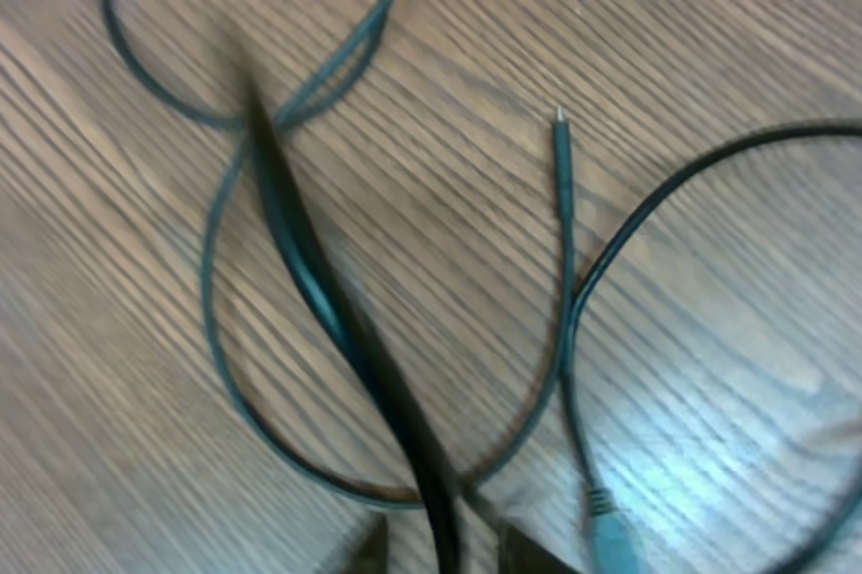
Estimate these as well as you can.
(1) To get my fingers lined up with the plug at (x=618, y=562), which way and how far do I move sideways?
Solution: 2.4 in to the right
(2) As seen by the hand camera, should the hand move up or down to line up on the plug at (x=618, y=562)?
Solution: Down
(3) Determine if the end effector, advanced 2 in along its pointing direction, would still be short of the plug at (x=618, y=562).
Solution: Yes
